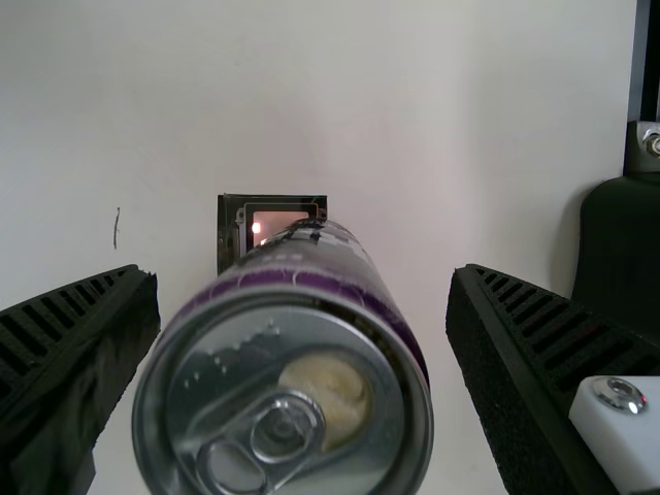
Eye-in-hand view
Out of the purple can at column 284, row 401 and the small dark-framed square at column 231, row 224, which is closer in? Format: JSON
Answer: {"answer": "purple can"}
Tell me how far into the scene pixel column 194, row 37 sits, measured from the camera. Use inches. Roughly is fine. Format: JSON
Answer: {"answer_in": 8}
Is pixel column 489, row 76 located more distant from the camera compared to pixel column 531, row 367? Format: JSON
Answer: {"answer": true}
What depth would a depth sensor at the camera report for the glowing square at column 272, row 220? Use inches. Roughly is fine. Format: JSON
Answer: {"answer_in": 9}
Guess how far pixel column 621, row 347 is from the lens. Use inches. Roughly is fine. Format: JSON
Answer: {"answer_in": 3}
Which is at less depth: pixel column 85, row 167 or pixel column 344, row 336? Format: JSON
Answer: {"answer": "pixel column 344, row 336"}
How far does pixel column 97, row 221 lie from the point of view of this shot? Use inches. Roughly is fine. Format: JSON
Answer: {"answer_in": 9}
